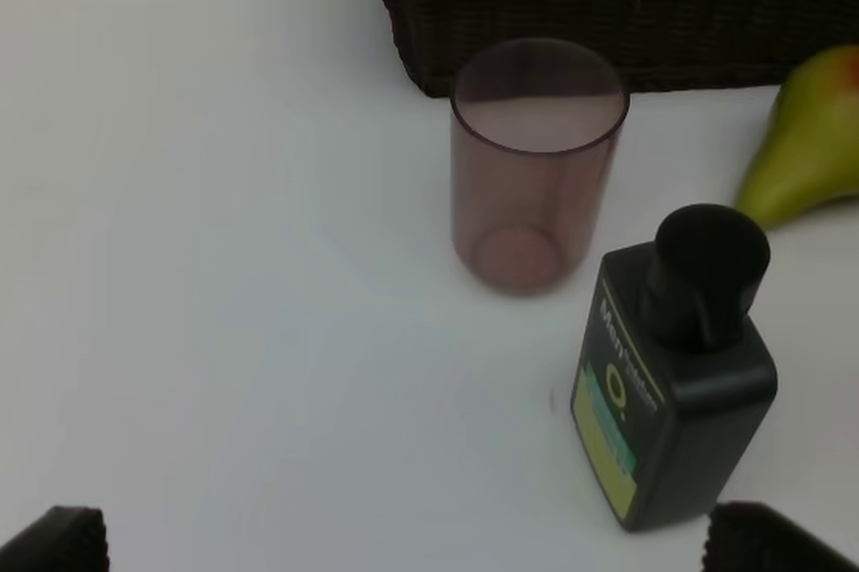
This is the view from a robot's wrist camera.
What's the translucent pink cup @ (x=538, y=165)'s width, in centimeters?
My estimate is 6.2cm.
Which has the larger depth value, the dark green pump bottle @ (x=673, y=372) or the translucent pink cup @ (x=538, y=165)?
The translucent pink cup, it's more distant.
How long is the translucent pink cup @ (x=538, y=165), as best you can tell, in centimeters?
It comes to about 10.6cm.
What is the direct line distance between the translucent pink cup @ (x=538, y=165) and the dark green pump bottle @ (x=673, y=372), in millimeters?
About 101mm apart.
